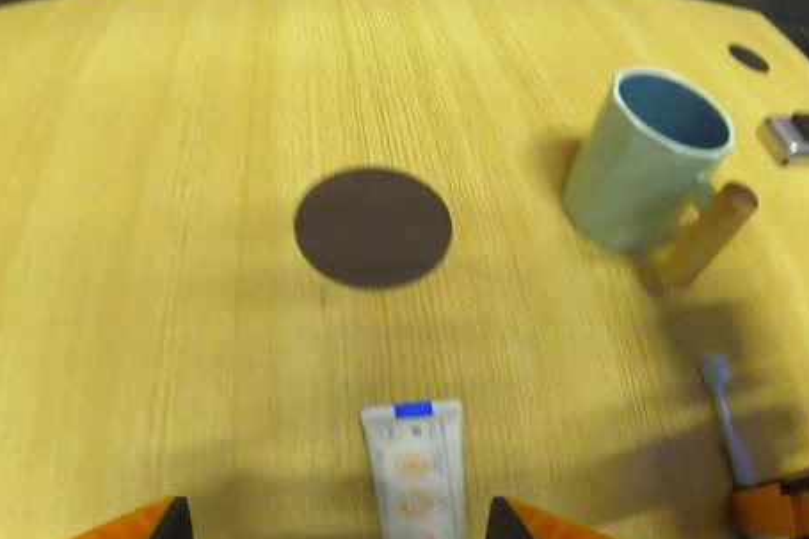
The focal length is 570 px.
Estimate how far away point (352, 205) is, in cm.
35.0
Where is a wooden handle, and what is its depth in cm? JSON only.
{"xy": [733, 203], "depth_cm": 23.4}
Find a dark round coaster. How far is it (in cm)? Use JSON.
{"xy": [370, 216], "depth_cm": 34.5}
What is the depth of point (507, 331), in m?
0.297
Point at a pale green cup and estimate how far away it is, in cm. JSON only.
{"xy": [678, 127], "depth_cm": 29.7}
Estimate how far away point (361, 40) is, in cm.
47.0
